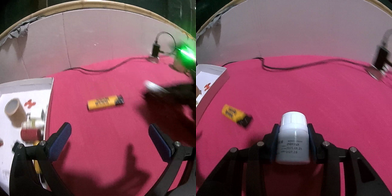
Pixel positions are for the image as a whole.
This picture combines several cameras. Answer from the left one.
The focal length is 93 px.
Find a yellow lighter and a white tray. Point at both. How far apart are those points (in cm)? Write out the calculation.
Yellow lighter: at (105, 102), depth ~ 20.1 cm
White tray: at (49, 96), depth ~ 18.1 cm
Difference in the image plane ~ 12.8 cm
Depth difference = 20.1 - 18.1 = 2.0 cm
Total distance = sqrt(difference in the image plane**2 + depth difference**2) = sqrt(12.8**2 + 2.0**2) = 13.0 cm
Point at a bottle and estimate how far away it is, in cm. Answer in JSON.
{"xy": [154, 87], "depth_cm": 19.6}
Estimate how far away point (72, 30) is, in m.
0.258
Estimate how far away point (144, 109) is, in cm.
19.9
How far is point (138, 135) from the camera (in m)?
0.158
